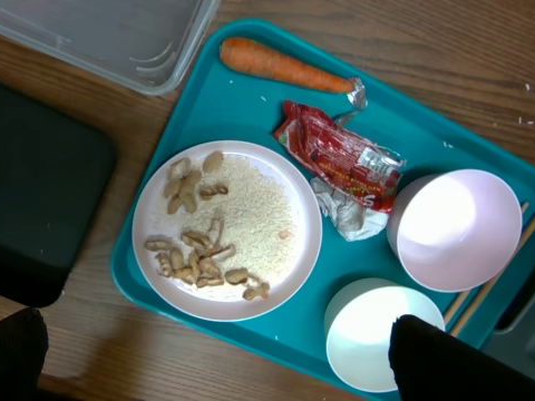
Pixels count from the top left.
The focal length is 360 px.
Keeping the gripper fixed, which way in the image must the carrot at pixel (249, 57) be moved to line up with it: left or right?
Left
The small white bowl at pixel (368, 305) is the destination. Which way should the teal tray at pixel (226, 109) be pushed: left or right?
Right
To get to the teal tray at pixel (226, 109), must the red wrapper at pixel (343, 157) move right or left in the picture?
Left
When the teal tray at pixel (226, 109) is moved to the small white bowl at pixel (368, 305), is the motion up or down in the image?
Down
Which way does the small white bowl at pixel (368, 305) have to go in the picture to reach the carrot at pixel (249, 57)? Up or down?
Up
